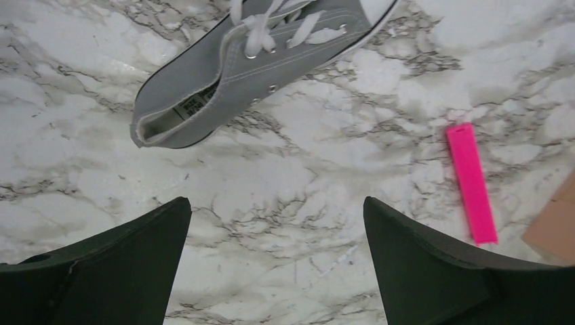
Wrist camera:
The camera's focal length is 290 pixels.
**Question:** Which way should I jog the tool to line it up with the grey canvas low-top sneaker @ (258, 60), left or right?
**Answer:** left

**Question:** The pink bar @ (471, 181): left or right of the hand?
**Answer:** right

**Question:** Robot, how far forward along the approach axis is the pink bar @ (471, 181) from your fingertips in m? Just the number.
**Answer:** 0.116

